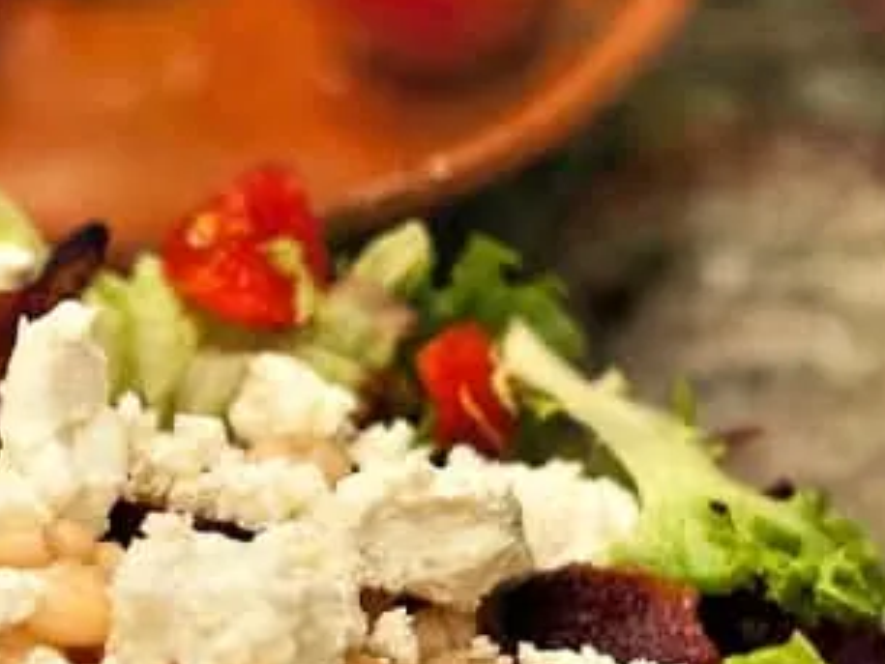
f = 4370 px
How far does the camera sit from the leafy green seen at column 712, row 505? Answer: 49.6 cm
